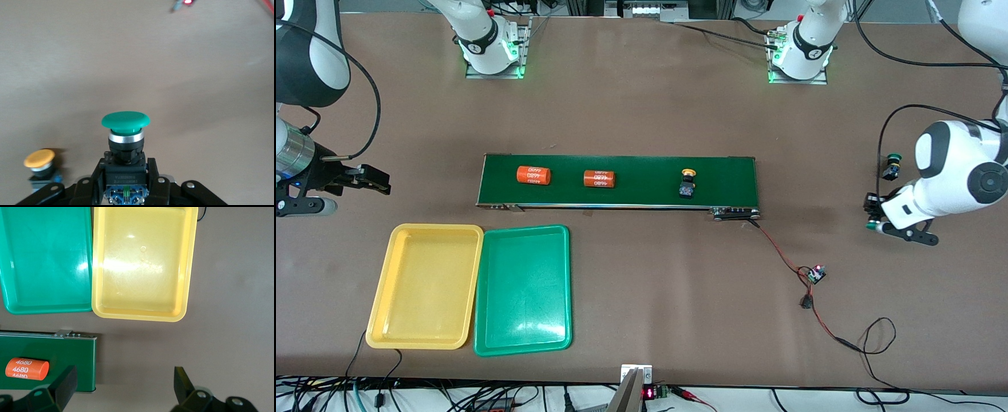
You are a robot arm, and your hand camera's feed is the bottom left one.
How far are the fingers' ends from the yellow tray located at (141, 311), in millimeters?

Roughly 326 millimeters.

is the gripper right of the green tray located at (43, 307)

Yep.

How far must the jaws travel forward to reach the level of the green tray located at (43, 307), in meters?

Roughly 0.312 meters.

